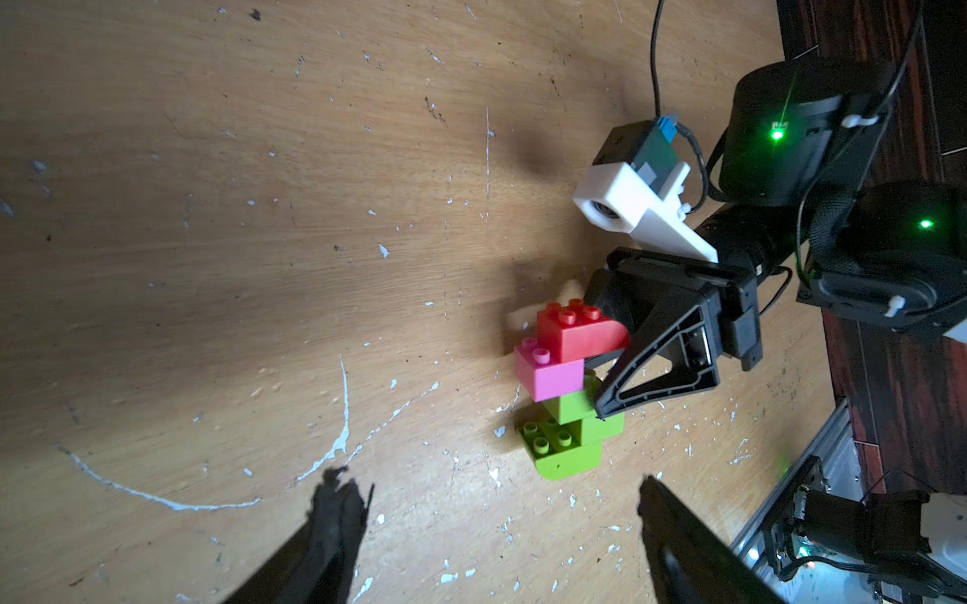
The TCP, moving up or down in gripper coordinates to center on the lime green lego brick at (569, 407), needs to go 58 millimetres down.
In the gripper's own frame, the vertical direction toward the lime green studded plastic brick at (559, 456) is down.
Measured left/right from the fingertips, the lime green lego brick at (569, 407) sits 46 millimetres right.
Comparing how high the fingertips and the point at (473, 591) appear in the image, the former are higher.
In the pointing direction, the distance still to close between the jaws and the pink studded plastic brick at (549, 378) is 98 millimetres.
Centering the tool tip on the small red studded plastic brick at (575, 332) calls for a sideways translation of 48 millimetres right.
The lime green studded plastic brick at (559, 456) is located 134 millimetres from the end effector's fingertips.
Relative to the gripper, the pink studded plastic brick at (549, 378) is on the right.
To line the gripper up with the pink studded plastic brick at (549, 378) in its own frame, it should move 32 millimetres right and 38 millimetres down.
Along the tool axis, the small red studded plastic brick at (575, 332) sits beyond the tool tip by 110 millimetres.
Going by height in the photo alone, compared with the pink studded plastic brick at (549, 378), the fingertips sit lower.
